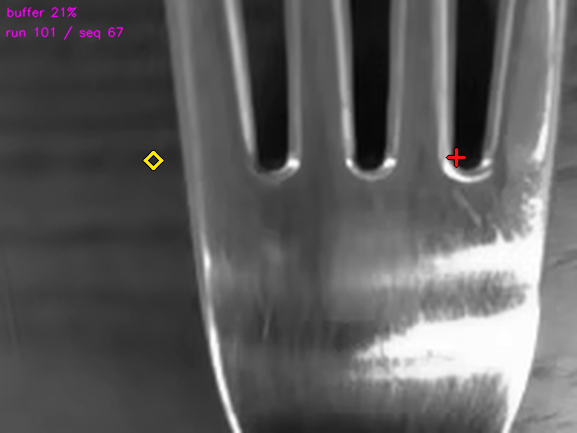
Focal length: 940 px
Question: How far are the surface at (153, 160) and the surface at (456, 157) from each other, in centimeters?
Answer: 2.3 cm

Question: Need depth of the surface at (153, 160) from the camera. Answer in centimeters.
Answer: 7.3 cm

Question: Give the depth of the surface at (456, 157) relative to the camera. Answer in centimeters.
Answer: 6.9 cm

